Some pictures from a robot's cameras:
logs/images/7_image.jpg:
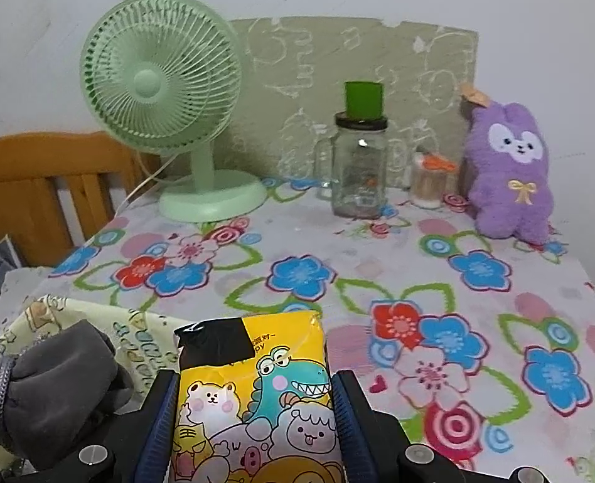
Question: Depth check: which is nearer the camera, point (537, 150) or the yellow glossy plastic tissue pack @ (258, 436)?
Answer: the yellow glossy plastic tissue pack @ (258, 436)

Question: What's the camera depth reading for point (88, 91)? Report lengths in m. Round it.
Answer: 0.43 m

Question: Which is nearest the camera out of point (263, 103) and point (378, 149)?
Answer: point (378, 149)

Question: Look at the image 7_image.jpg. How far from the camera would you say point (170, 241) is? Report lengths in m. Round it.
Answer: 0.50 m

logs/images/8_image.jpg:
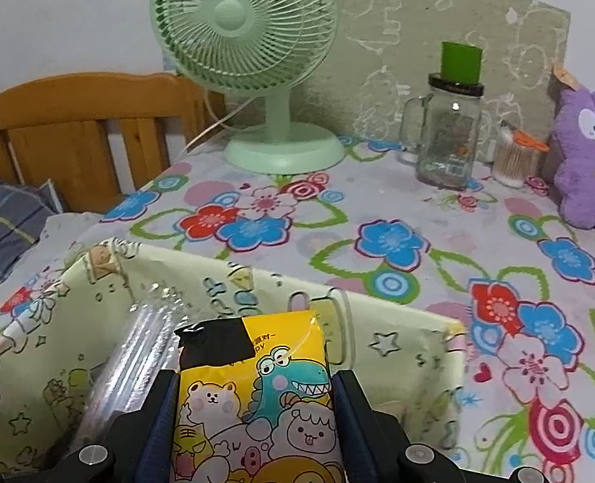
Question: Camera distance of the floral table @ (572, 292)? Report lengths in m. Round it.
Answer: 0.32 m

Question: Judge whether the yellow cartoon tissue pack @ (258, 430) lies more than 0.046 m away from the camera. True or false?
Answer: true

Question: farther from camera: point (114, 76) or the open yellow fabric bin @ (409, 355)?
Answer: point (114, 76)

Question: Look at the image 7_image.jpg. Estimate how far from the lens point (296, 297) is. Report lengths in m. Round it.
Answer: 0.39 m

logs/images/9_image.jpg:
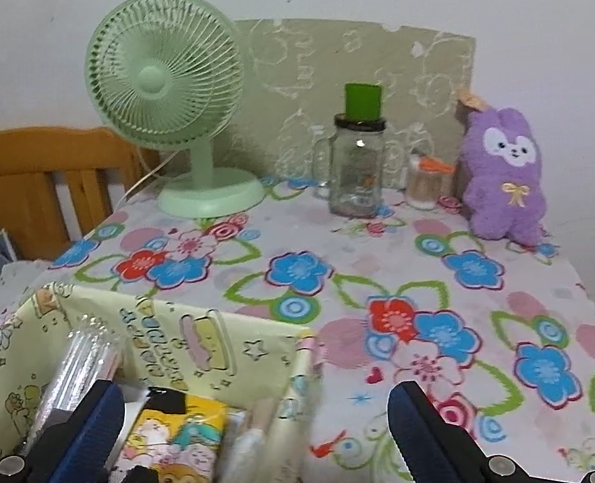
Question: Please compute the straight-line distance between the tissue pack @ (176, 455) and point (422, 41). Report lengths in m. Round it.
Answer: 0.63 m

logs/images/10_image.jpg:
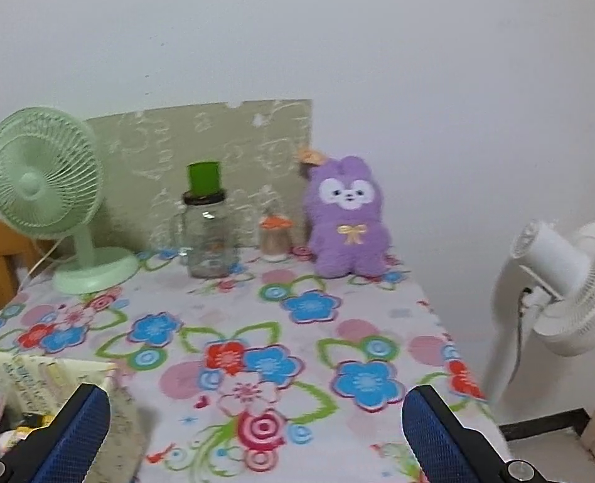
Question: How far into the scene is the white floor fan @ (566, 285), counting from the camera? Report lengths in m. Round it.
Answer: 0.61 m

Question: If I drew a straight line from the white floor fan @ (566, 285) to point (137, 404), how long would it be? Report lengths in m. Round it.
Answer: 0.74 m

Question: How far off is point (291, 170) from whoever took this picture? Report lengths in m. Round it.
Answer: 0.72 m

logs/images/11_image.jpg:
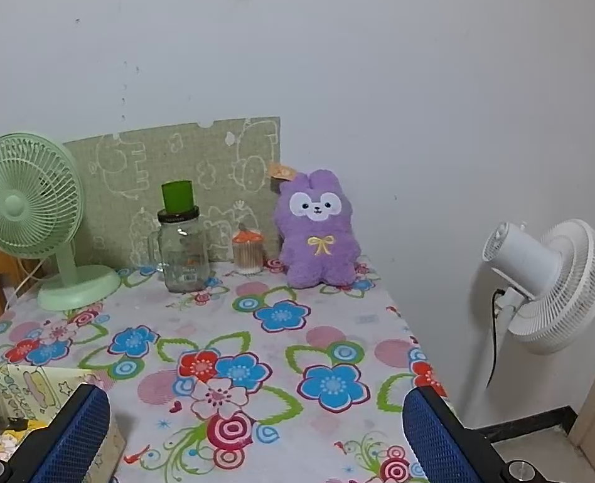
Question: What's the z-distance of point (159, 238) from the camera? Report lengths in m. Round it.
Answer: 0.63 m

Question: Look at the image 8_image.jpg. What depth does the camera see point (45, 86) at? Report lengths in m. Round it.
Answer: 0.70 m

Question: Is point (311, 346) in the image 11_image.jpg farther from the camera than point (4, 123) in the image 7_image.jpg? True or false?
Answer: false

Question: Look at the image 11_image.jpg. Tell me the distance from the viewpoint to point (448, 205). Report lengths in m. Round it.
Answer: 0.79 m

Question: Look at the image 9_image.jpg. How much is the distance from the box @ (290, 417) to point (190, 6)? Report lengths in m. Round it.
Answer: 0.44 m

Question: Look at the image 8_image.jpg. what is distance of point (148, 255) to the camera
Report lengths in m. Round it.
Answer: 0.19 m

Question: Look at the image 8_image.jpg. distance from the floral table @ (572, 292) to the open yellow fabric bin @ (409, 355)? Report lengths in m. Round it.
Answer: 0.27 m

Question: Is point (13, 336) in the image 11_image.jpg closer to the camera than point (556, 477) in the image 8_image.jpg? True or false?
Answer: false

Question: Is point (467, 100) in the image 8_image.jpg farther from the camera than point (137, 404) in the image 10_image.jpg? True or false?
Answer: true

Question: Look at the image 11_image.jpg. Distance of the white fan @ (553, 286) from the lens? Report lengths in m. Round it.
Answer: 0.63 m

